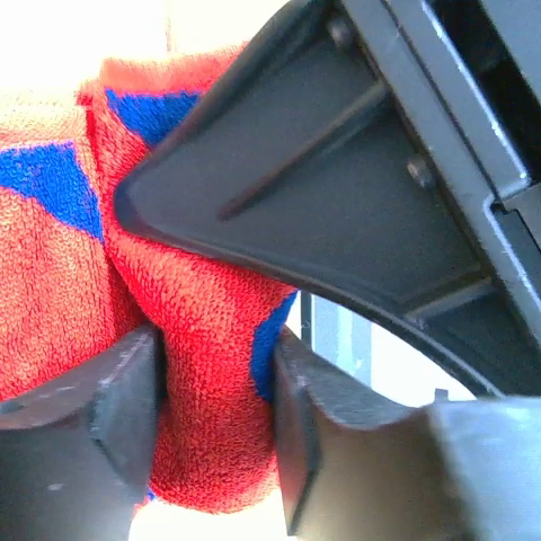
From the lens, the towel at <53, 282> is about 4 in away.
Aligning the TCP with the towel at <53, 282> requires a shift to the left.
